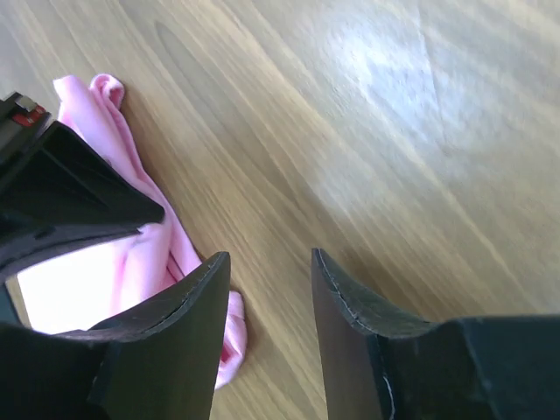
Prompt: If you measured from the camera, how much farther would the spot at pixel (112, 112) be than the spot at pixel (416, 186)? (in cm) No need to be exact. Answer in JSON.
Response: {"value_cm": 10}

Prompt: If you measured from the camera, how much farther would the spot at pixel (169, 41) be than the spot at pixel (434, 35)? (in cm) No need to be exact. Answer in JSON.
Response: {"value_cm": 8}

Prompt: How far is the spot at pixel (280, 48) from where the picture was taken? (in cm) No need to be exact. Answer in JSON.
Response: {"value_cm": 18}

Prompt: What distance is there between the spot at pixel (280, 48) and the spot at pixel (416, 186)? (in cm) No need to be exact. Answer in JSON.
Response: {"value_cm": 10}

